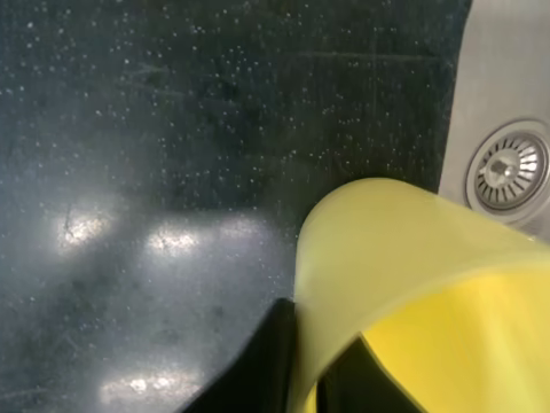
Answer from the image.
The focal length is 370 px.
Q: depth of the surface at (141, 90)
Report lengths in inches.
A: ~4.7 inches.
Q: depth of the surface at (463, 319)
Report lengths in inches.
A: ~5.0 inches.
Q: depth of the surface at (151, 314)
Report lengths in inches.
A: ~5.7 inches.
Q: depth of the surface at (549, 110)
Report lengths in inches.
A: ~5.7 inches.
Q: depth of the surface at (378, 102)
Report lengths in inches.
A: ~5.3 inches.
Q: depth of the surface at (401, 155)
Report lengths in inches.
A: ~5.6 inches.
